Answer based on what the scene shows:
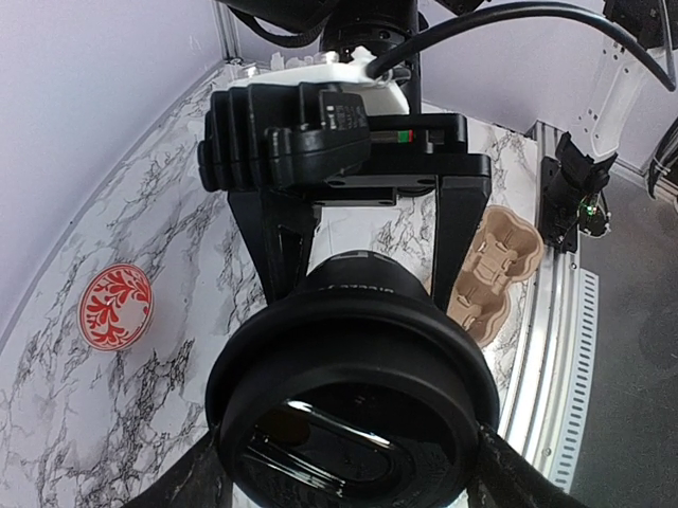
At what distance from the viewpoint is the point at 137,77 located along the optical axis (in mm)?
538

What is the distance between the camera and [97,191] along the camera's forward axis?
20.83 inches

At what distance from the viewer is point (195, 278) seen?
45.1 cm

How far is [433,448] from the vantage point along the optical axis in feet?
0.266

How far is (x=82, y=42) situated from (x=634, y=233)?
1.004 meters

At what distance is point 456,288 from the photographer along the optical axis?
0.447m

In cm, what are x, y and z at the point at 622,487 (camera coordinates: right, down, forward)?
(37.0, 30.3, 31.2)

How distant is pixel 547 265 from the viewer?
0.473 m

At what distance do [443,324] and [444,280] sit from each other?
61mm

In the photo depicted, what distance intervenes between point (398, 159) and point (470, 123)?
56.7cm

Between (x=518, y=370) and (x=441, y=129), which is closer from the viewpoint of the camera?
(x=441, y=129)

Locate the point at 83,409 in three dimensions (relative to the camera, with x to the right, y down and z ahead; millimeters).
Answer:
(-347, 195, 357)

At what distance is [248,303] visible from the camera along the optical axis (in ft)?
1.433

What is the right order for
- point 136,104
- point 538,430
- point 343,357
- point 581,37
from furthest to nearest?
point 136,104
point 581,37
point 538,430
point 343,357

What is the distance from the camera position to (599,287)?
45.5 cm

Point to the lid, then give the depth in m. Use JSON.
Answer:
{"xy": [355, 397], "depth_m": 0.082}

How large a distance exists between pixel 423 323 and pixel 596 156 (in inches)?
17.55

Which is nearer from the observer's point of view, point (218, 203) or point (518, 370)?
point (518, 370)
